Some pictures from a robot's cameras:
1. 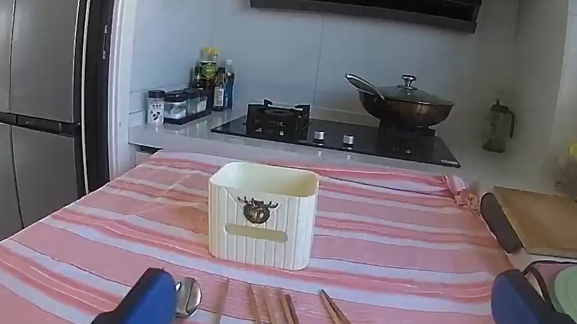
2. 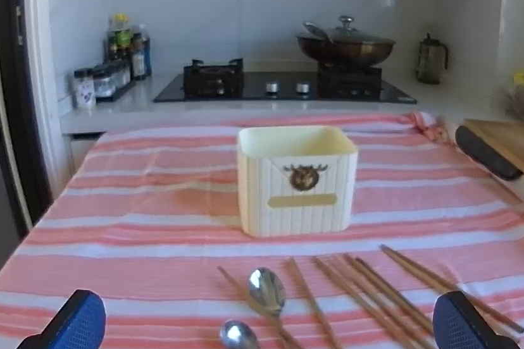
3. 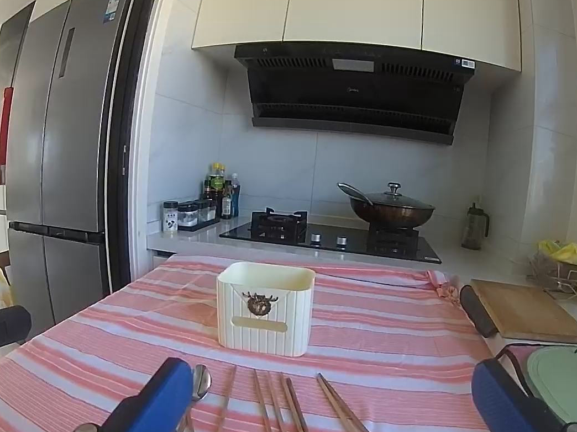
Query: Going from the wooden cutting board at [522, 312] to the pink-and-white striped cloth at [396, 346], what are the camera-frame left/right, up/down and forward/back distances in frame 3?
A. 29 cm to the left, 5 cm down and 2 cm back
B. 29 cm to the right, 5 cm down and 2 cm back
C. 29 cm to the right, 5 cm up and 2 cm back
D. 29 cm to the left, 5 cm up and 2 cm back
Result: A
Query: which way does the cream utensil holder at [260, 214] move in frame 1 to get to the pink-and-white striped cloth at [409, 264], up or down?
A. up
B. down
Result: B
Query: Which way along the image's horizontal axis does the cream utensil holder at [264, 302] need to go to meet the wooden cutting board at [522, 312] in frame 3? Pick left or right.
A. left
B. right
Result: B
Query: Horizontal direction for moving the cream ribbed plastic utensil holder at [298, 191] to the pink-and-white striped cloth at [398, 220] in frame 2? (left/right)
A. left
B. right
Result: B
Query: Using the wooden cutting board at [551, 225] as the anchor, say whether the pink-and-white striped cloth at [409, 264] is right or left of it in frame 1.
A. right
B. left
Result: B
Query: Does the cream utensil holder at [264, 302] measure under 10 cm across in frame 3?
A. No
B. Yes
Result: A
